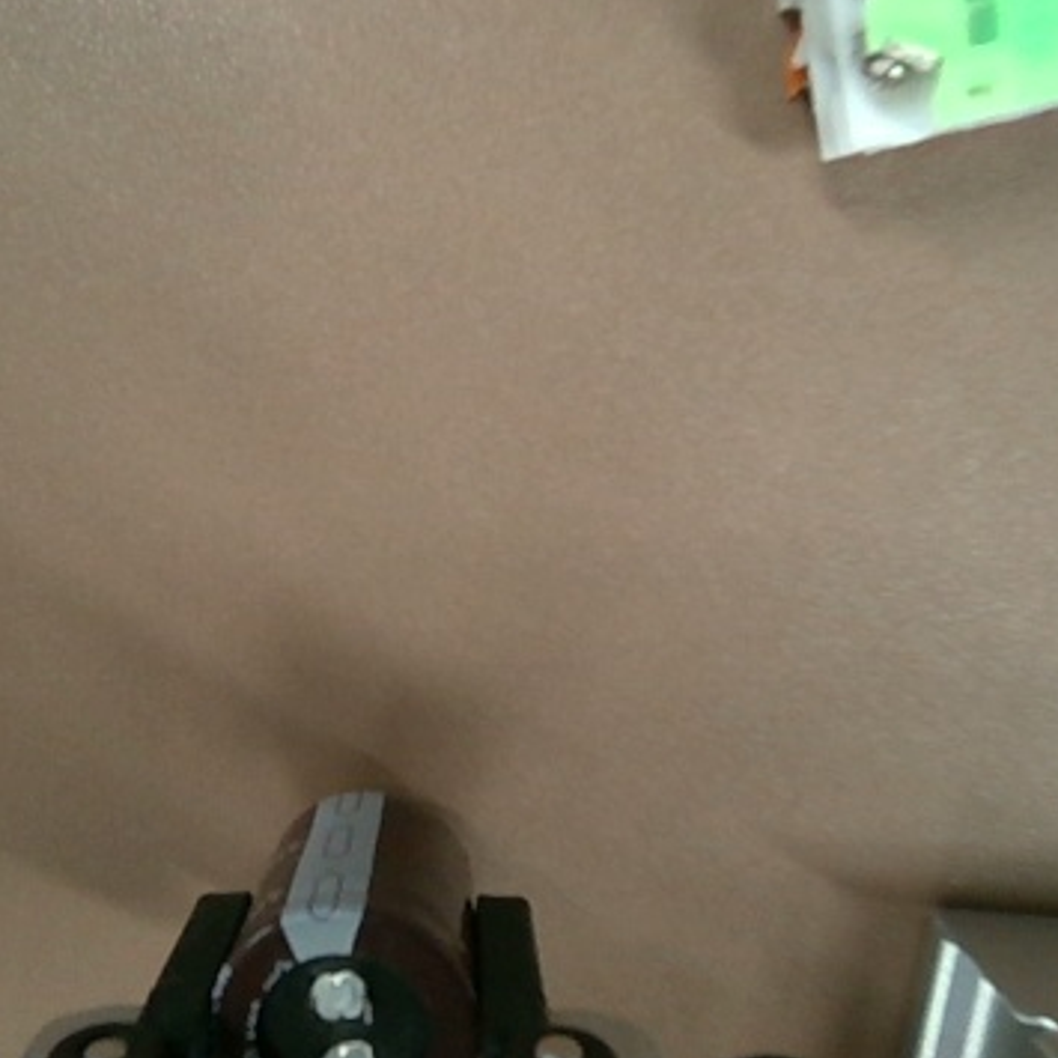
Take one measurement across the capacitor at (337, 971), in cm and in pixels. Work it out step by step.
Real size ≈ 2.7 cm
Edges: (225, 971), (469, 971)
Size in the image = 469 - 225 = 244 px
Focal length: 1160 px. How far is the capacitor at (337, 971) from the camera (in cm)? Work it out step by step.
Depth = focal length * real size / size in the image = 1160 * 2.7 / 244 = 12.8 cm
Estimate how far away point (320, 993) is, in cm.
12.7
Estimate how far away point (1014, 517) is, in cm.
16.3
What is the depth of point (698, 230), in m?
0.154
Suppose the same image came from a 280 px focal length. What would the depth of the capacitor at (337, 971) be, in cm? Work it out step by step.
Depth = focal length * real size / size in the image = 280 * 2.7 / 244 = 3.1 cm
